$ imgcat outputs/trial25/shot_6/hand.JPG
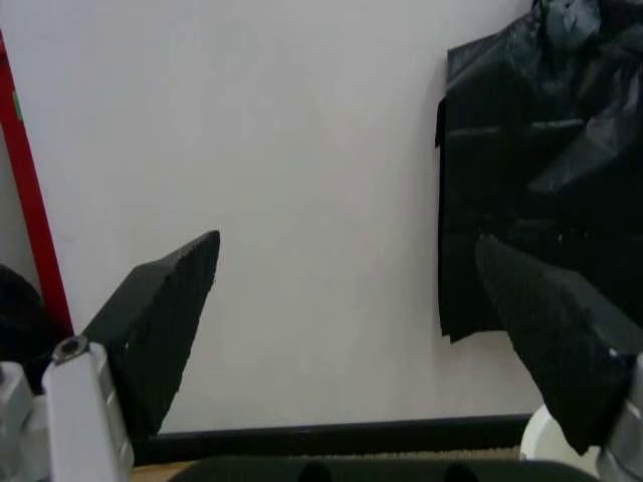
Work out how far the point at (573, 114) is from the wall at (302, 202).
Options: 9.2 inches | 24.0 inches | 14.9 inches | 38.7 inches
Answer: 14.9 inches
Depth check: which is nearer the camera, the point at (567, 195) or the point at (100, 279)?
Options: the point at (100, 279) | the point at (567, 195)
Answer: the point at (567, 195)
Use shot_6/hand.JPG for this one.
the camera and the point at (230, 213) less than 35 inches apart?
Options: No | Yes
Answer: Yes
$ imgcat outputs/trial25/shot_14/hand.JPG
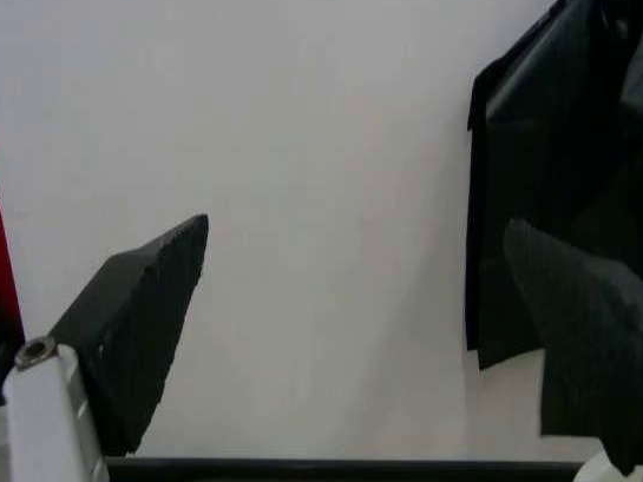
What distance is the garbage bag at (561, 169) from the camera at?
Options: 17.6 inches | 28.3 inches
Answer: 17.6 inches
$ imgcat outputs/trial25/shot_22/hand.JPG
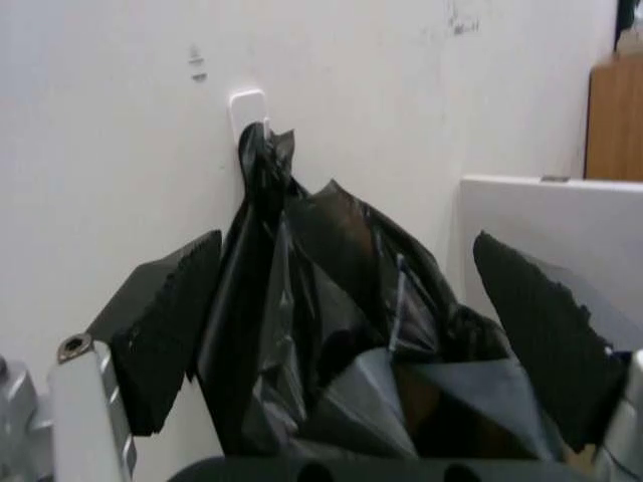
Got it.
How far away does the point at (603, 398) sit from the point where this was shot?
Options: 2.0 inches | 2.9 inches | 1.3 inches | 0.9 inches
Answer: 2.9 inches
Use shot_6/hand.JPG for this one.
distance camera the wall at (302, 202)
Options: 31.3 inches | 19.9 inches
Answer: 19.9 inches
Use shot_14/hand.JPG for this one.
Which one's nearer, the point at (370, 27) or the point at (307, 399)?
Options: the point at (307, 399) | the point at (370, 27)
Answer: the point at (370, 27)
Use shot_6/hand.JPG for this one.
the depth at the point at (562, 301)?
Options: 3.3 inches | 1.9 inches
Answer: 3.3 inches
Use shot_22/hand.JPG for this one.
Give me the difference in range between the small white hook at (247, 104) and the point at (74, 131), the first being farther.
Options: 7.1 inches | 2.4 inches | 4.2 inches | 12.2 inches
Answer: 4.2 inches
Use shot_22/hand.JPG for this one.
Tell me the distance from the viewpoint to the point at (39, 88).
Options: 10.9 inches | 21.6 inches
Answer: 10.9 inches
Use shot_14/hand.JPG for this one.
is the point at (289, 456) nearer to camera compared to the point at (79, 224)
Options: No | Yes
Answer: No
